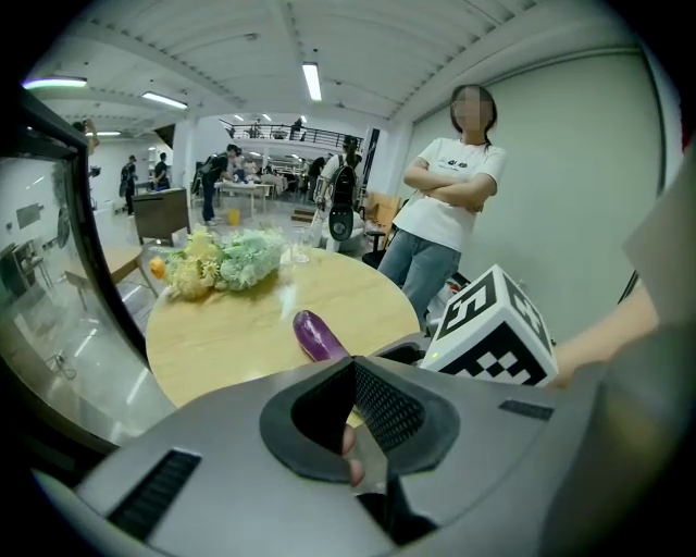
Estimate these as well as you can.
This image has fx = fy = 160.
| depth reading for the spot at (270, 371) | 0.188 metres |
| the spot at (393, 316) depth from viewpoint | 0.347 metres |
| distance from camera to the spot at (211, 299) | 0.269 metres |
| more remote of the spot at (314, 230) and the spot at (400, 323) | the spot at (314, 230) |
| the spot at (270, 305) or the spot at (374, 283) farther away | the spot at (374, 283) |
